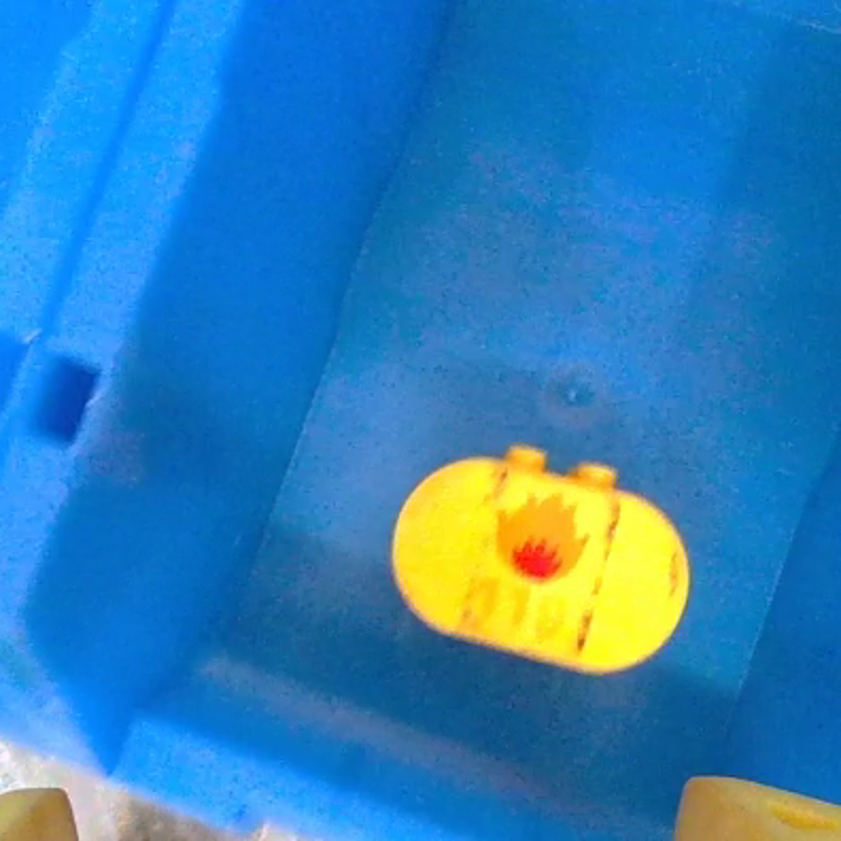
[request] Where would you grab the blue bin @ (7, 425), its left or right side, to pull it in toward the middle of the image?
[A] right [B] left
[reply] A
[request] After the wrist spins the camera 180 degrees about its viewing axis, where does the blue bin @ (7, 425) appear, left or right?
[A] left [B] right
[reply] B
